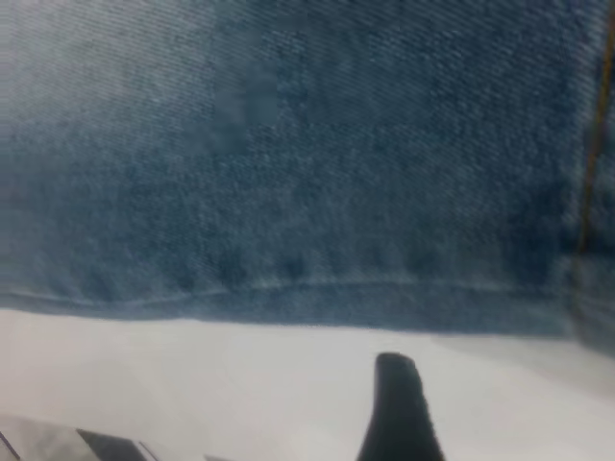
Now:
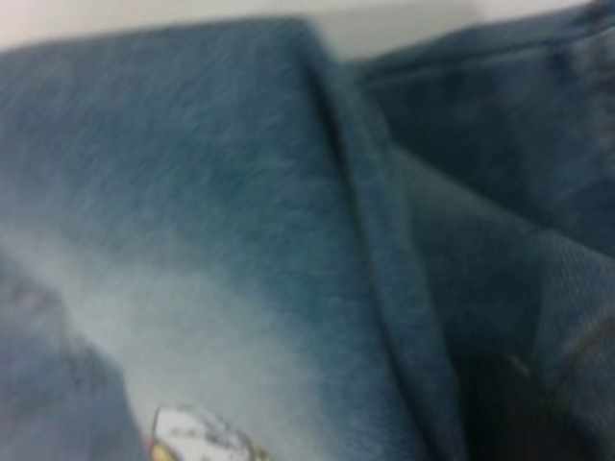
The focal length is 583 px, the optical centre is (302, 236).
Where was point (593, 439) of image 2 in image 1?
on the gripper
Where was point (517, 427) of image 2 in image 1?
on the gripper
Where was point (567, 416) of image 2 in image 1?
on the gripper
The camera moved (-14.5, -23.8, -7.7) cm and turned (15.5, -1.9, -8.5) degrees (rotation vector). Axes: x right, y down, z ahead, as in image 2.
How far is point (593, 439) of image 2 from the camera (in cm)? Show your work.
In image 1: it moves with the camera, so can't triangulate
Depth by eye: about 11.1 cm
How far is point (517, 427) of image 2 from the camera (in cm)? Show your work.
In image 1: it moves with the camera, so can't triangulate
Depth by eye: about 9.3 cm
